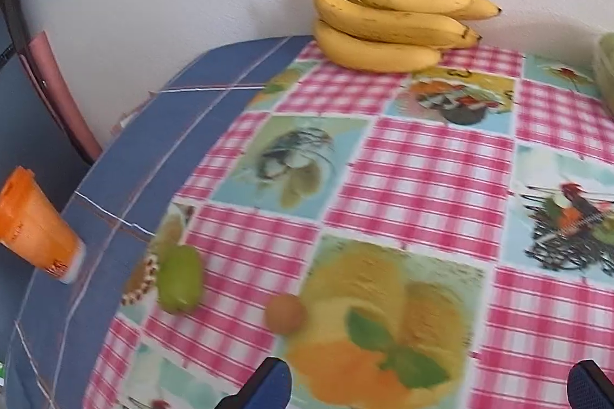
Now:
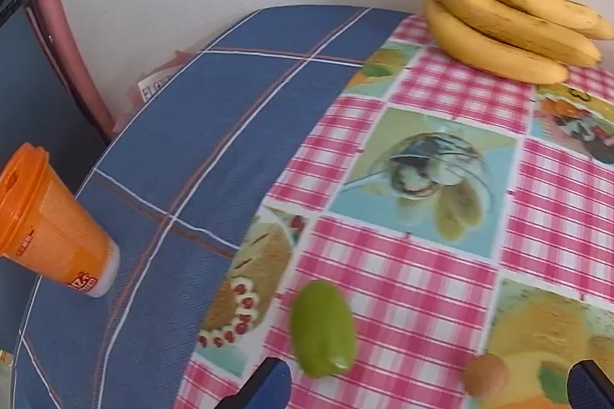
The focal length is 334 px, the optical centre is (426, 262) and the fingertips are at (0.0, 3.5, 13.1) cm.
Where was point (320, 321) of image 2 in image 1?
[172, 272]
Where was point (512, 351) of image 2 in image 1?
[321, 296]
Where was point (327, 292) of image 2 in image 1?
[182, 252]
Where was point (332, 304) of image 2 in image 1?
[182, 260]
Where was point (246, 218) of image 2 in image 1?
[161, 212]
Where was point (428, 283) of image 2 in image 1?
[264, 244]
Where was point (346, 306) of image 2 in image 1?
[206, 266]
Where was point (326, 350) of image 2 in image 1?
[173, 293]
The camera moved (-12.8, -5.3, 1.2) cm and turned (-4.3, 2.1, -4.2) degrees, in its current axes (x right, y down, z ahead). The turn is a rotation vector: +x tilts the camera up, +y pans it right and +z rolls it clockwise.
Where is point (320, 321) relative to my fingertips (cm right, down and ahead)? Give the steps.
Match in image 1: (172, 272)
Lens distortion: too large to triangulate
Depth ≈ 16.4 cm
Right of the camera ≈ -5.5 cm
Down from the camera ≈ 3.0 cm
Offset = (right, down, depth) - fingertips = (-5.5, 3.0, 16.4) - (0.0, 3.5, 13.1) = (-5.5, -0.5, 3.3) cm
Is that point where the fingertips would close? no
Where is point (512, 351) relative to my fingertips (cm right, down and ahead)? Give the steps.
Match in image 1: (321, 296)
Lens distortion: small
With the camera's turn undone = (321, 296) rotated by (4.3, -2.1, 4.2) degrees = (307, 263)
Disparity in x = 307 - 512 = -205 px
Pixels from centre = 307 - 426 = -119 px
Depth = (focal length · move right - pixels from centre · move ahead) / disparity = (334 · (-12.8) - (-119) · 1.2) / (-205) = (-4275.2 - (-142.8)) / (-205) = -4132.4 / (-205) = 20.2 cm
Right of the camera ≈ 5.4 cm
Down from the camera ≈ 5.6 cm
Offset = (right, down, depth) - fingertips = (5.4, 5.6, 20.2) - (0.0, 3.5, 13.1) = (5.4, 2.1, 7.1) cm
Is that point where the fingertips would close? no
